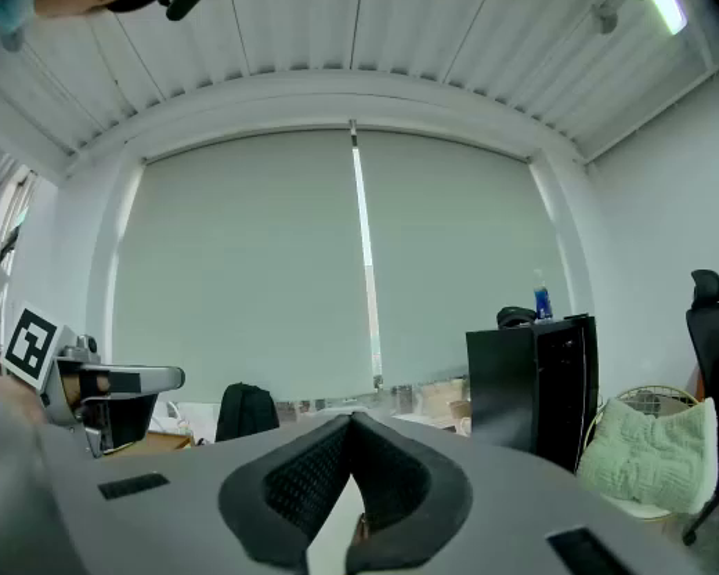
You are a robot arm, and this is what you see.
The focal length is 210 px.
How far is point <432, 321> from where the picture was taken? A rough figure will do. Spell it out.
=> Forty-five inches.
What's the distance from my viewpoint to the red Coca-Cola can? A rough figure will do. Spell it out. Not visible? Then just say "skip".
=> skip
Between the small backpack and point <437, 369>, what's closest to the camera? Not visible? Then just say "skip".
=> The small backpack.
